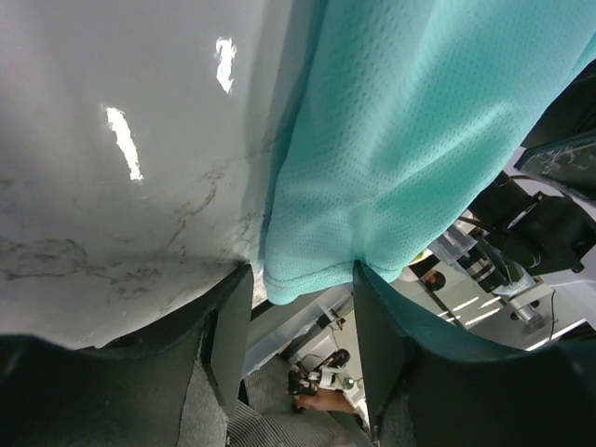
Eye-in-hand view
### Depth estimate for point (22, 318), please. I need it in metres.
~0.074 metres

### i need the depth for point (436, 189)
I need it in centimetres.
~11.2 centimetres

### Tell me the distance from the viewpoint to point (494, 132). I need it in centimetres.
~9.8 centimetres

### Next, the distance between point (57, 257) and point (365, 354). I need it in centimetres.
~8.8 centimetres

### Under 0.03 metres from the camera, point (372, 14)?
no

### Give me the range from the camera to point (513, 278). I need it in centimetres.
~95.2 centimetres

